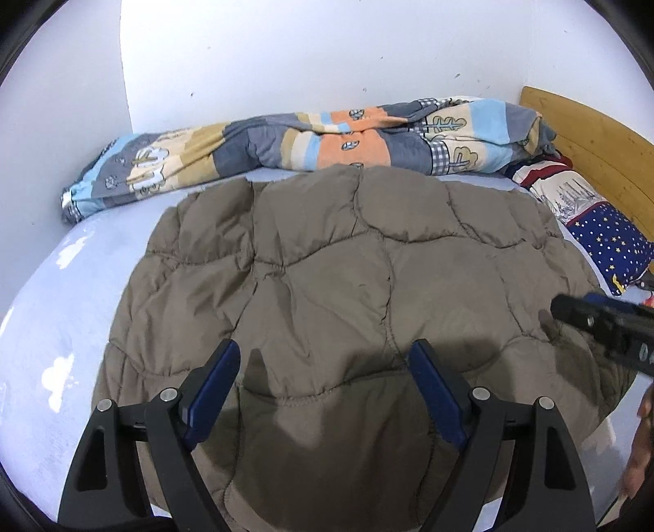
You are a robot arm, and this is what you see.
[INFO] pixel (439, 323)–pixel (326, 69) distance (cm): 105
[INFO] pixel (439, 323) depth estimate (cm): 13
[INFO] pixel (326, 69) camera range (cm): 76
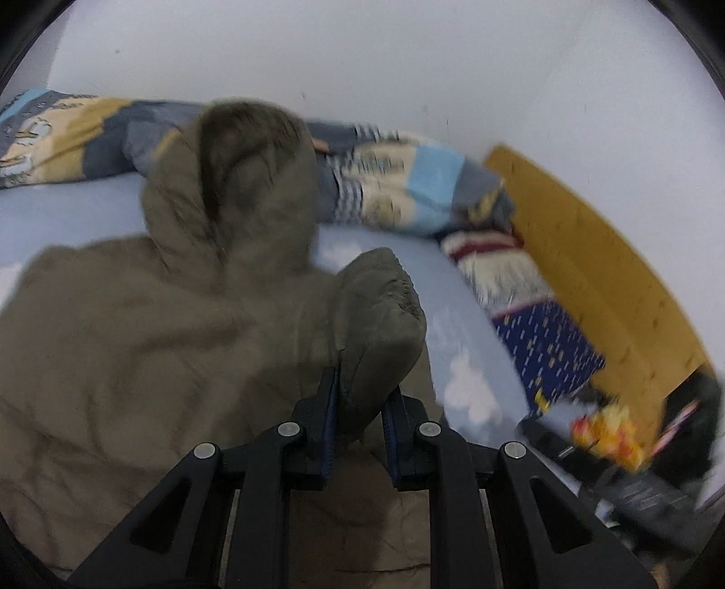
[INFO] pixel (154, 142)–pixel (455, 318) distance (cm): 69
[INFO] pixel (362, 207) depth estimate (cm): 57
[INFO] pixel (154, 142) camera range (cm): 35
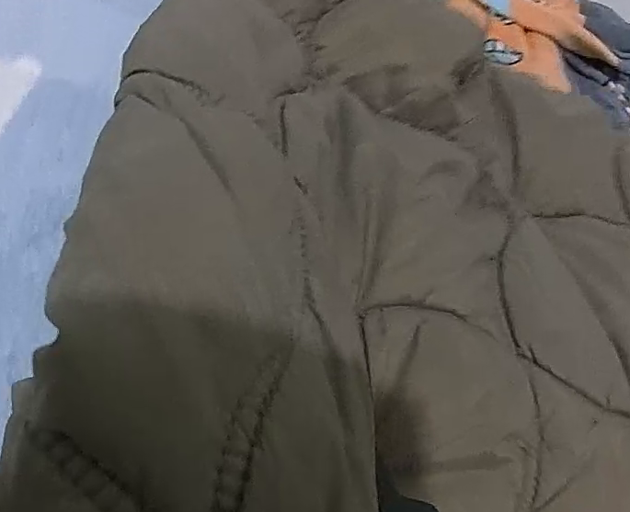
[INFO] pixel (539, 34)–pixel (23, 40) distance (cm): 52
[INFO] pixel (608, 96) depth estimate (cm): 58
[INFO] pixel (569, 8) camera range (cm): 62
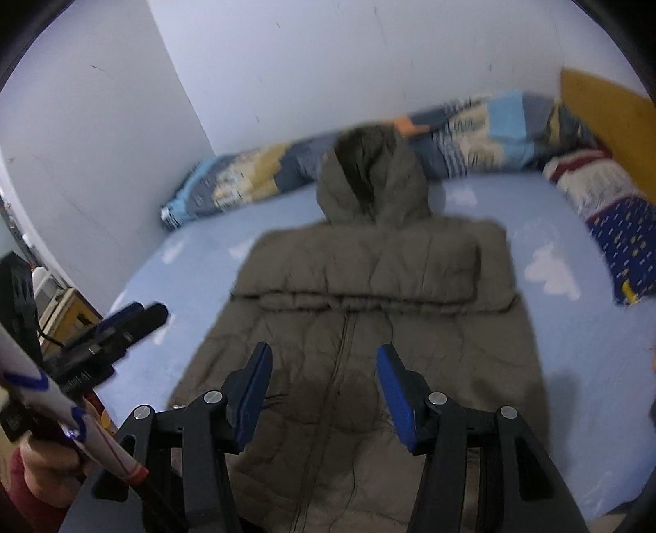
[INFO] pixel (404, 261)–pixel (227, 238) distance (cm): 58
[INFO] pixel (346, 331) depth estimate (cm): 34
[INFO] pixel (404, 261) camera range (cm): 34
